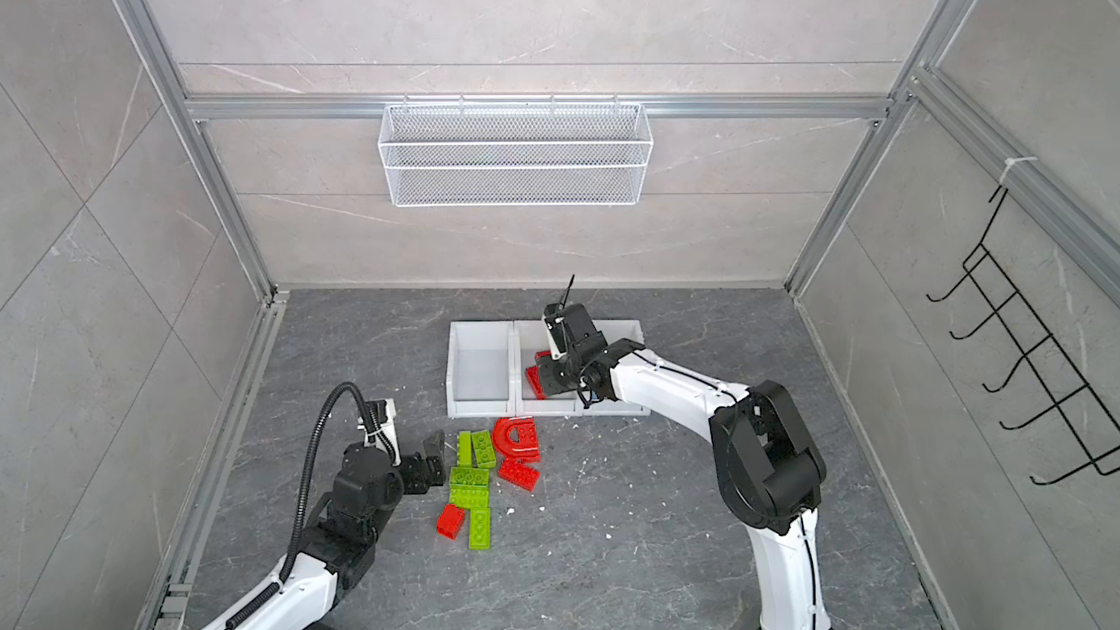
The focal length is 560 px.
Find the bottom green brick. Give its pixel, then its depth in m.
(479, 521), 0.892 m
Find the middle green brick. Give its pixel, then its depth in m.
(460, 475), 0.931 m
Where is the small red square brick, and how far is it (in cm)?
(448, 523), 88.8 cm
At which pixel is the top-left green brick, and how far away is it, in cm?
(464, 439), 96.2 cm
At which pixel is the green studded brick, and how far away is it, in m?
(463, 496), 0.917 m
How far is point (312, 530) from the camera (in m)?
0.654
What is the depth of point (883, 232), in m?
1.012
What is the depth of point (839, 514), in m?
0.911
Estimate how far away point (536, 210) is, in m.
1.119
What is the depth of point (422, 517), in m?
0.903
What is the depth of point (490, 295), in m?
1.223
